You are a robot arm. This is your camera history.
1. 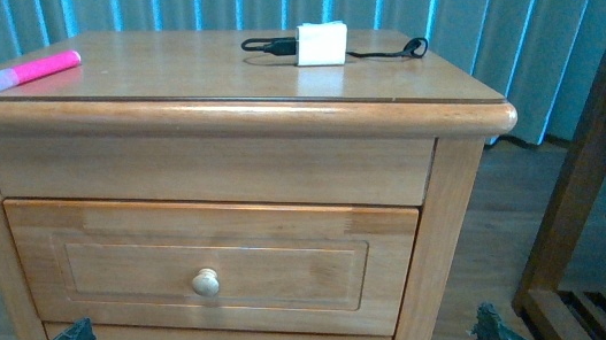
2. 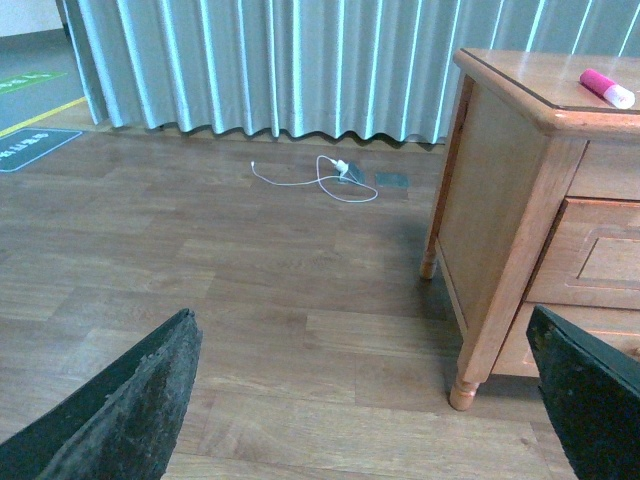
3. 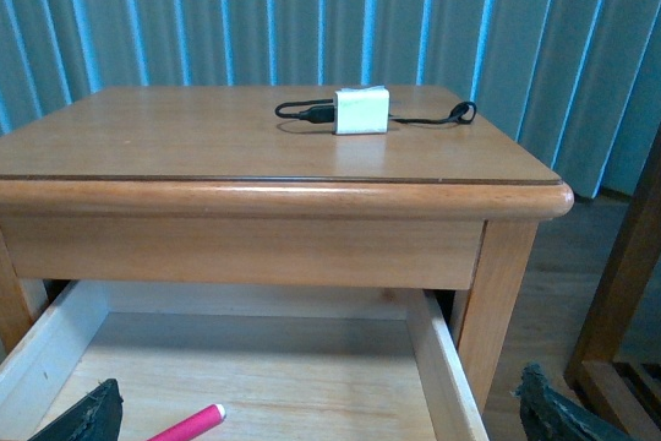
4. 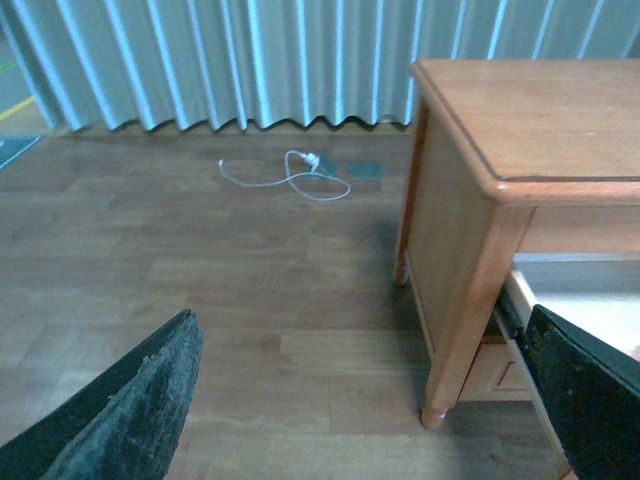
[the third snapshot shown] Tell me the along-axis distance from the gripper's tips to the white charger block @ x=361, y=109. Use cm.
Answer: 38.8 centimeters
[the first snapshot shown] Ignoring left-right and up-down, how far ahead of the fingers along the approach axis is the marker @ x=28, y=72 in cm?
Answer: 35.5 centimeters
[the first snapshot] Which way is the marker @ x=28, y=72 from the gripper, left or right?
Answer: left
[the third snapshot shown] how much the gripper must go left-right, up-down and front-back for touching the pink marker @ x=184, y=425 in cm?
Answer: left: 8.2 centimeters, then down: 23.4 centimeters, then forward: 21.3 centimeters
